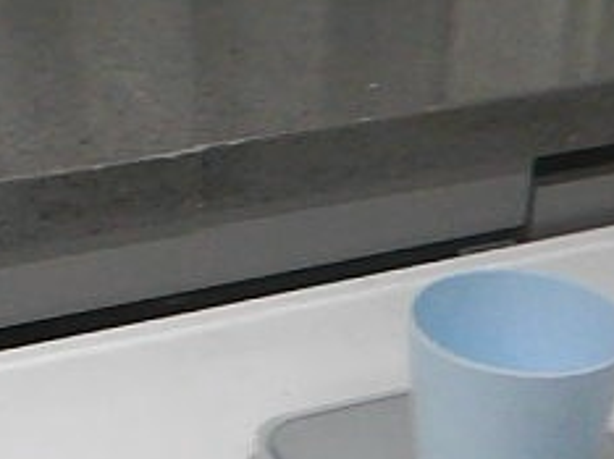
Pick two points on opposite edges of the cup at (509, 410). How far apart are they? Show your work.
Actual size ≈ 6.6 cm
Opposite edges: (415, 410), (612, 410)
Apparent size = 612 - 415 = 197 px
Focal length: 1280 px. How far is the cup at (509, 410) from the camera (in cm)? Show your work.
Depth = focal length × actual size / apparent size = 1280 × 6.6 / 197 = 42.9 cm
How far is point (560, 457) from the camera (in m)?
0.44
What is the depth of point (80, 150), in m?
0.65
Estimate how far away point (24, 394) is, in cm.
63.6
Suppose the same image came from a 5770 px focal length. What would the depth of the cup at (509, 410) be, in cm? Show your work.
Depth = focal length × actual size / apparent size = 5770 × 6.6 / 197 = 193.3 cm
